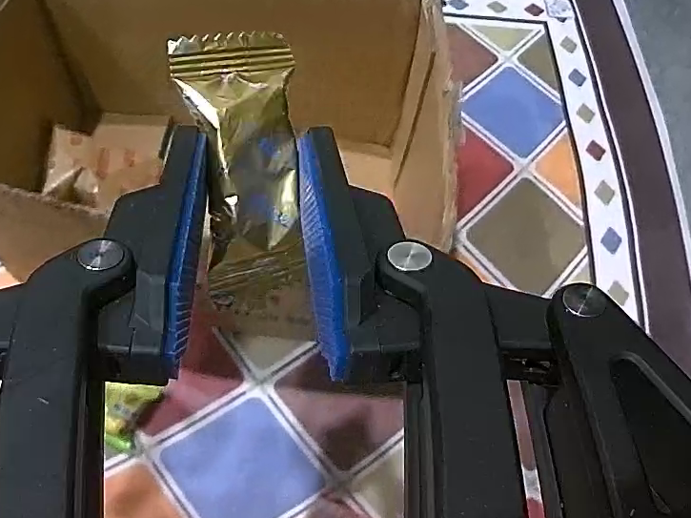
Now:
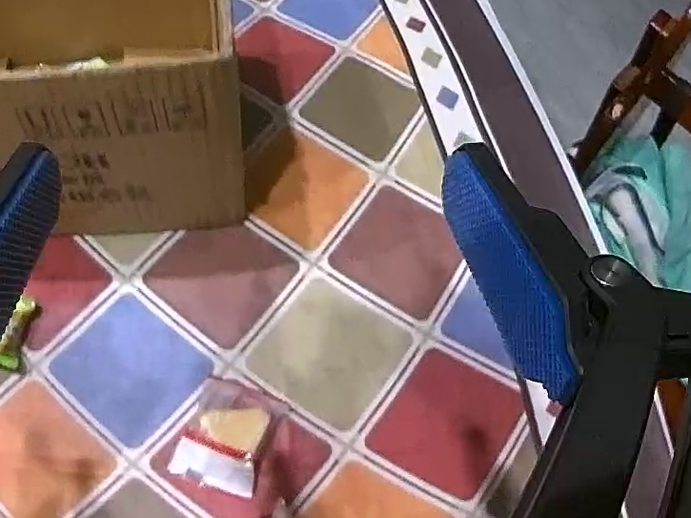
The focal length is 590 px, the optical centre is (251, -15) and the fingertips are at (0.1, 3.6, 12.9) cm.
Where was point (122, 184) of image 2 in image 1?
[273, 292]
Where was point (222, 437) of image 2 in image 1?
out of view
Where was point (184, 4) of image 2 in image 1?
[376, 103]
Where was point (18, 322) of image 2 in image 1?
[138, 408]
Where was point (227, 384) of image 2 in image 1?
[333, 503]
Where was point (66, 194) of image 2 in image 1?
[211, 294]
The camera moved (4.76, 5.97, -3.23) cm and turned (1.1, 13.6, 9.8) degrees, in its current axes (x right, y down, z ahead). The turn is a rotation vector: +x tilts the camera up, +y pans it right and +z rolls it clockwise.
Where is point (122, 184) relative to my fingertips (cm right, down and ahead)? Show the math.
Match in image 1: (273, 292)
Lens distortion: too large to triangulate
Depth by eye ~ 27.3 cm
Right of the camera ~ -6.3 cm
Down from the camera ~ 9.7 cm
Offset = (right, down, depth) - fingertips = (-6.3, 9.7, 27.3) - (0.1, 3.6, 12.9) = (-6.4, 6.1, 14.4) cm
If I closed now, would that point be between the fingertips? no
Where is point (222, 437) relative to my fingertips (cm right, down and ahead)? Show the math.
Match in image 1: out of view, so can't triangulate
Depth by eye ~ 21.7 cm
Right of the camera ~ -1.4 cm
Down from the camera ~ 21.2 cm
Offset = (right, down, depth) - fingertips = (-1.4, 21.2, 21.7) - (0.1, 3.6, 12.9) = (-1.5, 17.6, 8.8) cm
If I closed now, would that point be between the fingertips? no
